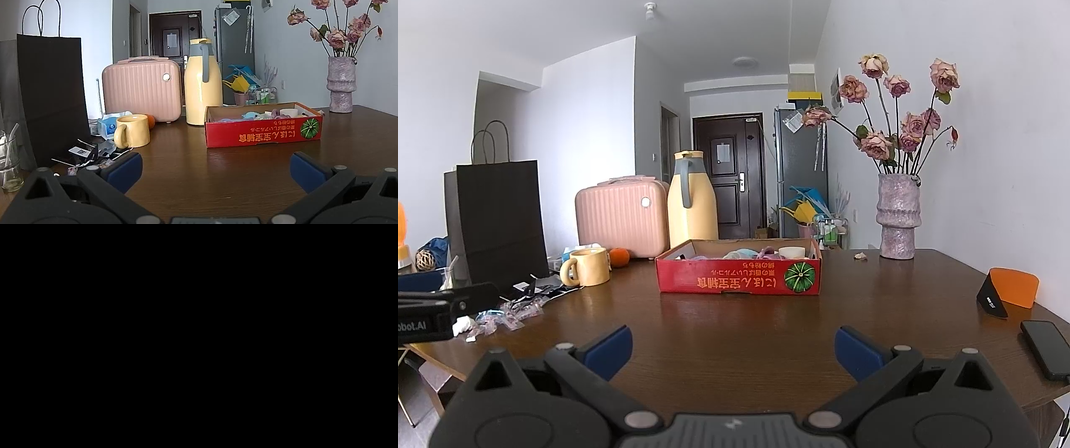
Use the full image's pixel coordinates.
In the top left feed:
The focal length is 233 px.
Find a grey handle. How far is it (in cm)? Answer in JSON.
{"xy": [205, 67], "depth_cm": 76.5}
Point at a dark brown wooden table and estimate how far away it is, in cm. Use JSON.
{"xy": [249, 168], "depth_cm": 47.5}
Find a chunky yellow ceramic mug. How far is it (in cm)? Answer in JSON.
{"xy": [132, 131], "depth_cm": 60.6}
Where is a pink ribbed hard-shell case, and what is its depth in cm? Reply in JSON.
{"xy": [141, 87], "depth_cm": 82.6}
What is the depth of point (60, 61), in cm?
51.0
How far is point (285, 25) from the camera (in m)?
2.10
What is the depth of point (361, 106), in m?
0.99
